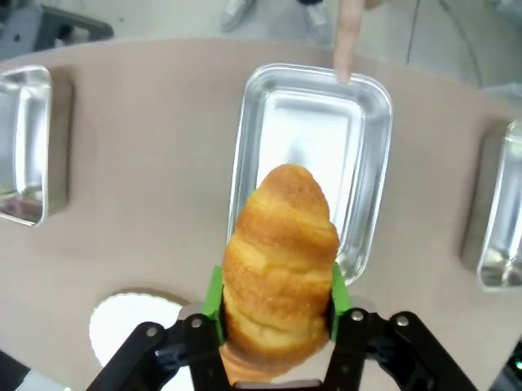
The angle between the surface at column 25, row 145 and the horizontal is 1°.
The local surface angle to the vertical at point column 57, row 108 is 10°.
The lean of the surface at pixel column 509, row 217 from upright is 90°.
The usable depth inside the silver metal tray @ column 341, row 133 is 5.5 cm.
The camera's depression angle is 79°.
